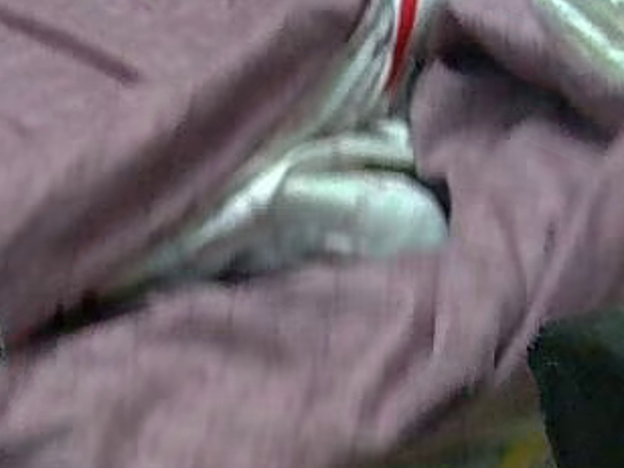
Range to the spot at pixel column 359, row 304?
Looks like 259mm.
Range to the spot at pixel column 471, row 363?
Looks like 232mm.
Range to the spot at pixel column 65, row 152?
Looks like 283mm.
